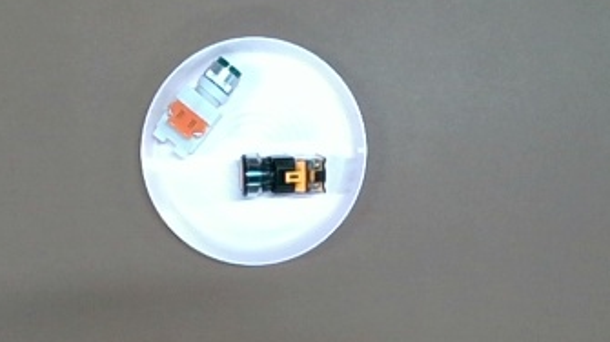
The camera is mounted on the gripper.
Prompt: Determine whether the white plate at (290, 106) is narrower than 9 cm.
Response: No.

